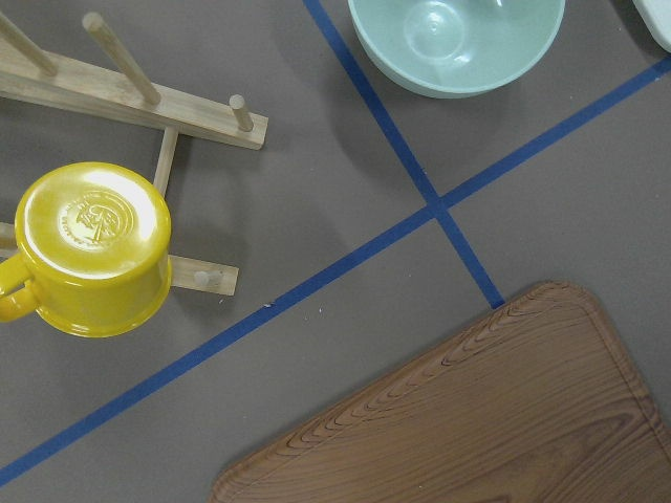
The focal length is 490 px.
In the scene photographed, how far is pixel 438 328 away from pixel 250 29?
24.2cm

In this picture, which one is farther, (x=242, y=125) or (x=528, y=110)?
(x=528, y=110)

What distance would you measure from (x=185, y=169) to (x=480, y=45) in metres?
0.21

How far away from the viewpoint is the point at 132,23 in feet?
1.08

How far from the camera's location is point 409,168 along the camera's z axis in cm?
33.8

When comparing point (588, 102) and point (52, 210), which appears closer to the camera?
point (52, 210)

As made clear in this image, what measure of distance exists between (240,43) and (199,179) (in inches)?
3.85

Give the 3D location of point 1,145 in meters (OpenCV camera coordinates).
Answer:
(-0.220, -0.072, 0.319)

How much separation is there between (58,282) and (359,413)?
0.19m

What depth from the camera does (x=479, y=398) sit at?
0.32 m

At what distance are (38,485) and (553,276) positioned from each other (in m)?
0.37

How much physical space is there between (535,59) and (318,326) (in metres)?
0.21

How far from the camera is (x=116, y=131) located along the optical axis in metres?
0.33

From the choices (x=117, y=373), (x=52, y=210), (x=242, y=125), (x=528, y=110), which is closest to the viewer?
(x=52, y=210)

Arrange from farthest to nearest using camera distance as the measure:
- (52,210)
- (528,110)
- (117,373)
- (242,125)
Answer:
(528,110) → (117,373) → (242,125) → (52,210)

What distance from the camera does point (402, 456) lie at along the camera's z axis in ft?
1.03

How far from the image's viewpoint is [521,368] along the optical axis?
32.3cm

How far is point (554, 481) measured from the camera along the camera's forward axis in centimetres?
32.1

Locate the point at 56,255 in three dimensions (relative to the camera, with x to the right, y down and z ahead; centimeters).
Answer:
(-12.1, 0.1, 21.1)

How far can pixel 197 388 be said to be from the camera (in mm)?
322

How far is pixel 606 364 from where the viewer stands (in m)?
0.33

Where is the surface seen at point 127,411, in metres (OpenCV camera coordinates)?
(-0.136, 0.103, 0.318)
